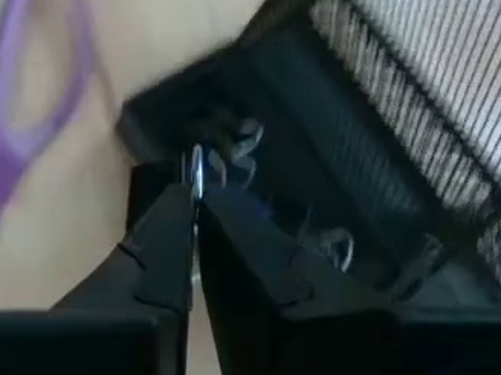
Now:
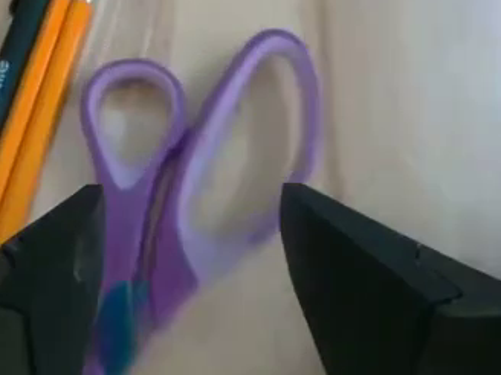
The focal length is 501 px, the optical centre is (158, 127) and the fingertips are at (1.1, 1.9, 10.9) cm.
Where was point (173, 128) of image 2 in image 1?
out of view
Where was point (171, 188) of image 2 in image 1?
out of view
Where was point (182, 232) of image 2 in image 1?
[2, 129]
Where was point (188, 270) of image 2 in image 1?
[15, 155]
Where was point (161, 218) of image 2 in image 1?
out of view
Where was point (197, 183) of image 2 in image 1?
[7, 89]
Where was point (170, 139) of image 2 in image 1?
out of view
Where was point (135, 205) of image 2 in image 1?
out of view
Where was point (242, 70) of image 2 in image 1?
out of view
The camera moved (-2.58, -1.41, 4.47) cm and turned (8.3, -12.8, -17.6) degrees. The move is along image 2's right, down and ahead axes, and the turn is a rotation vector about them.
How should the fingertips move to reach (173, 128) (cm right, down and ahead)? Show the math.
In image 1: out of view, so can't triangulate
Depth by eye ≈ 14.9 cm
Right of the camera = (x − centre x) × depth / focal length = (173 − 158) × 14.9 / 501 = 0.4 cm
Down from the camera = (y − centre y) × depth / focal length = (128 − 127) × 14.9 / 501 = 0.0 cm
Offset = (right, down, depth) − fingertips = (0.4, 0.0, 14.9) − (1.1, 1.9, 10.9) = (-0.7, -1.9, 4.0) cm
Would the fingertips close on that exact spot? no
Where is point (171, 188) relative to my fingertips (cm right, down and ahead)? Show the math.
In image 1: out of view, so can't triangulate
Depth by eye ≈ 14.3 cm
Right of the camera = (x − centre x) × depth / focal length = (171 − 158) × 14.3 / 501 = 0.4 cm
Down from the camera = (y − centre y) × depth / focal length = (188 − 127) × 14.3 / 501 = 1.7 cm
Offset = (right, down, depth) − fingertips = (0.4, 1.7, 14.3) − (1.1, 1.9, 10.9) = (-0.7, -0.2, 3.4) cm
Would the fingertips close on that exact spot? no
